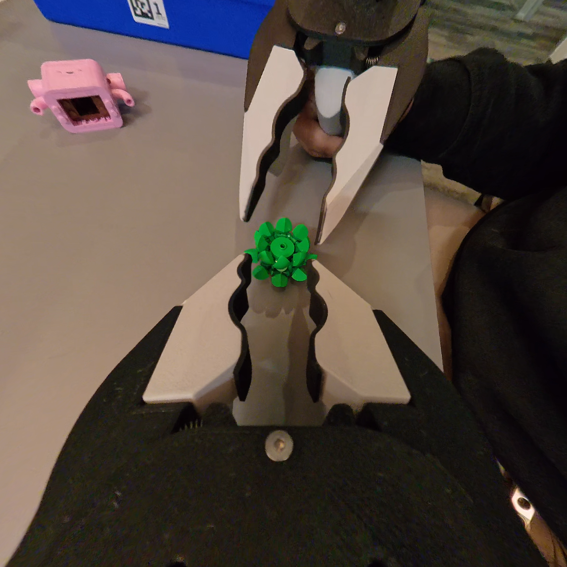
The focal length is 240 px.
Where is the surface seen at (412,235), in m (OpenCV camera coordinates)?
(0.117, -0.044, 0.216)

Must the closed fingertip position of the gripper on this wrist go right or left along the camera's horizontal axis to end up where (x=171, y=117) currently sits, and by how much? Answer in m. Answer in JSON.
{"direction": "left", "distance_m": 0.115}

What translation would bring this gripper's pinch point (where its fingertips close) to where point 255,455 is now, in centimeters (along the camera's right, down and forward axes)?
(-0.6, 5.0, -10.4)

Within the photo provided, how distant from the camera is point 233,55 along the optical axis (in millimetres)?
302

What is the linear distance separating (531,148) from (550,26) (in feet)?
12.635

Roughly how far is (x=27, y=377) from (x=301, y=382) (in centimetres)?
16.1

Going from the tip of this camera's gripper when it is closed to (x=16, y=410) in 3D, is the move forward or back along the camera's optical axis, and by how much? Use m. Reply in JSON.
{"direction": "back", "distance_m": 0.021}

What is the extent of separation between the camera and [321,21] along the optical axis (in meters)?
0.131

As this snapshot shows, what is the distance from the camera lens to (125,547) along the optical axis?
0.038 metres

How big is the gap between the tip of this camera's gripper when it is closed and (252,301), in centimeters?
4.1

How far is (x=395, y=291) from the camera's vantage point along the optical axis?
0.623 feet

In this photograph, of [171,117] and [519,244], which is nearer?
[519,244]

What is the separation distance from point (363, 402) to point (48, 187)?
272 mm

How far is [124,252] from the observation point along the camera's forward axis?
0.178 m

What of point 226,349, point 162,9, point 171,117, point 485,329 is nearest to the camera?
point 226,349

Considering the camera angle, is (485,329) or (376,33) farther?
(485,329)

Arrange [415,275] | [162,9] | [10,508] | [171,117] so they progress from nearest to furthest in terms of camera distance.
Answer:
[10,508] → [415,275] → [171,117] → [162,9]

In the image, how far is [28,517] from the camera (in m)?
0.115

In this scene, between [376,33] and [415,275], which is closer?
[376,33]

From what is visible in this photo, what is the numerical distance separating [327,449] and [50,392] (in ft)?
0.557

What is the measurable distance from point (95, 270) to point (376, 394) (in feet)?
0.638

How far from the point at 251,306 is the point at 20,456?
0.143 m

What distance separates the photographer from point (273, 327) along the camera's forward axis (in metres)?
0.167

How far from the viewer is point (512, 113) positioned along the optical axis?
215 mm

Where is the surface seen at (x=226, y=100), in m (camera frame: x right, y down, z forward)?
(-0.063, -0.205, 0.266)

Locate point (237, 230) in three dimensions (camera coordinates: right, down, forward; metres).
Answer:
(-0.038, -0.044, 0.197)

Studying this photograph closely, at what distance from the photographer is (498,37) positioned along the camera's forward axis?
205.8 cm
